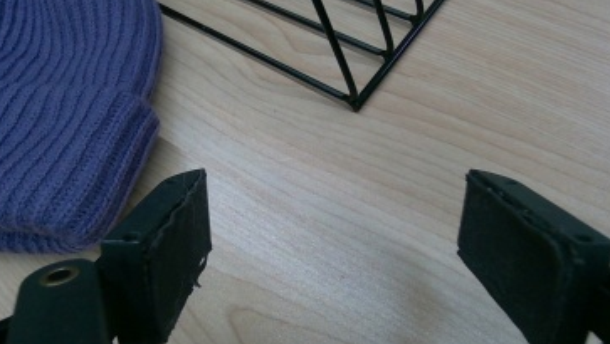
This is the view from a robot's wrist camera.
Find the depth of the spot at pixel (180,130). It's 16.7 cm away.
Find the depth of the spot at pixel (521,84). It's 16.9 cm away.
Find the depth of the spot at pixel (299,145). It's 16.0 cm away.
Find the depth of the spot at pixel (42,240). It's 13.5 cm away.
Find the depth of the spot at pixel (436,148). It's 15.5 cm away.
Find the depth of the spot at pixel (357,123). It's 16.3 cm away.
